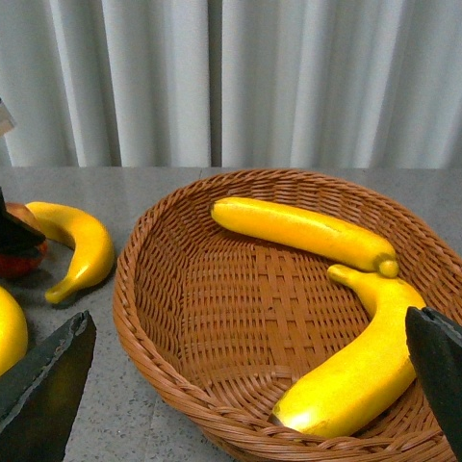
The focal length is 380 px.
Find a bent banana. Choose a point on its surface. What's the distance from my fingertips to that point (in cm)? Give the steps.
Where the fingertips would meet: at (237, 321), depth ≈ 10.0 cm
Bent banana: at (327, 236), depth ≈ 35.9 cm
Ahead = object depth - fingertip depth = 35.9 - 10.0 = 25.9 cm
Right of the fingertips ≈ 10.5 cm
Down from the fingertips ≈ -2.2 cm
Distance = sqrt(ahead^2 + right^2 + down^2) = sqrt(25.9^2 + 10.5^2 + (-2.2)^2) = 28.0 cm
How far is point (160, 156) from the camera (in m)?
0.694
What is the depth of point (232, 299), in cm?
33.4
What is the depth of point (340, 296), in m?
0.334
